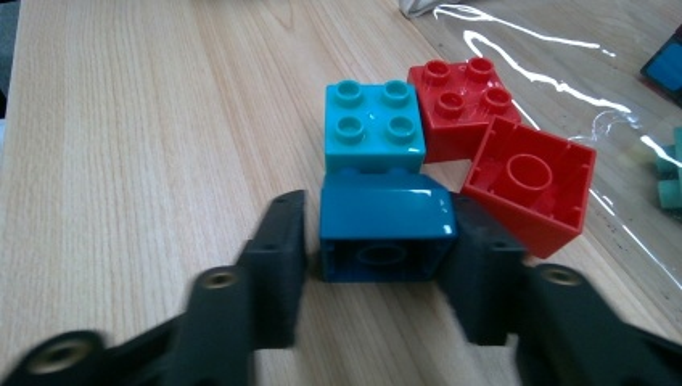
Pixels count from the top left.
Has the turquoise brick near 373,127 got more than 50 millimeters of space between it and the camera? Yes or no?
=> Yes
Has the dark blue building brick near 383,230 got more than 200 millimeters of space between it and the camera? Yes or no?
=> No
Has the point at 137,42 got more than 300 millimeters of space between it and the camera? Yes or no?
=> No
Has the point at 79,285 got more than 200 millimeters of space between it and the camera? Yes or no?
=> No
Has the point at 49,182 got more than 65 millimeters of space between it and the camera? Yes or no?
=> Yes
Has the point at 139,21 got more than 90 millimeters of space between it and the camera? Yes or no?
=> Yes
